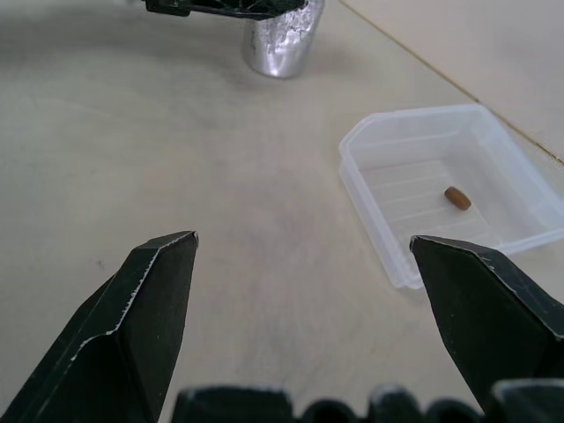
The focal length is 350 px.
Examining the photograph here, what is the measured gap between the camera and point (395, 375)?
172 mm

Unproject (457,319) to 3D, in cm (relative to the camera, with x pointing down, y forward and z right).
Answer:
(2.5, 8.1, 4.2)

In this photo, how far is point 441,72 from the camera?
12.98 inches

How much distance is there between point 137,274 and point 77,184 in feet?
0.498

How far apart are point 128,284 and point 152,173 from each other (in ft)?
0.500

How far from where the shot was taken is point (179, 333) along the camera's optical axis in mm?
87

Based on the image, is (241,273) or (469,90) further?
(469,90)

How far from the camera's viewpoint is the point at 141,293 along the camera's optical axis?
6.6 centimetres

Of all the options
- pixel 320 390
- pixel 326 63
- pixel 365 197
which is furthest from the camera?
pixel 326 63

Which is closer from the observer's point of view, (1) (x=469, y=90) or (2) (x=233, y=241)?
(2) (x=233, y=241)

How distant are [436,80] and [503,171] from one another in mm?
127

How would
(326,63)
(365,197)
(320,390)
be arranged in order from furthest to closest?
(326,63), (365,197), (320,390)

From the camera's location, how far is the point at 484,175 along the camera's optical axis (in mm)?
254

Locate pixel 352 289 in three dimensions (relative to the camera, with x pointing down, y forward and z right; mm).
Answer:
(43, 194, 41)

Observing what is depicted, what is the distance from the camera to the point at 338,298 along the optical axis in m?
0.189

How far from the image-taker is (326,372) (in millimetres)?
167

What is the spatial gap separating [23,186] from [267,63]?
18.2 cm

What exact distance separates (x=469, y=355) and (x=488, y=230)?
19.0 centimetres

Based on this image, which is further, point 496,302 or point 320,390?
point 320,390

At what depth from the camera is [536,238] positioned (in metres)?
0.207

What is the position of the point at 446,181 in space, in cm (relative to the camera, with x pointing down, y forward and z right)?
(-2.3, 25.3, 12.3)

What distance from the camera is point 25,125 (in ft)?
0.676

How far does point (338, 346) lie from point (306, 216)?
0.077m
